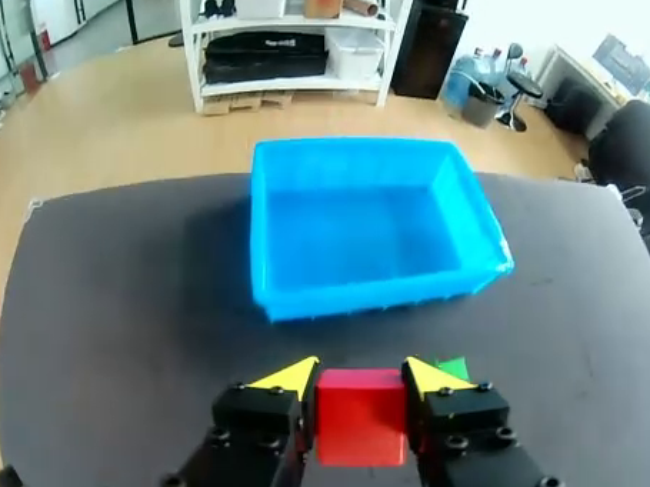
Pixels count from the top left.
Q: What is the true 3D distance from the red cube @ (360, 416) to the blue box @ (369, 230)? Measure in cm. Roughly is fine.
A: approx. 25 centimeters
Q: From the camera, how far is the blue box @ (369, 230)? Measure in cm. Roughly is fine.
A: approx. 32 centimeters
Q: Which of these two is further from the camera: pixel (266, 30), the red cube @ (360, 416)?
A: pixel (266, 30)
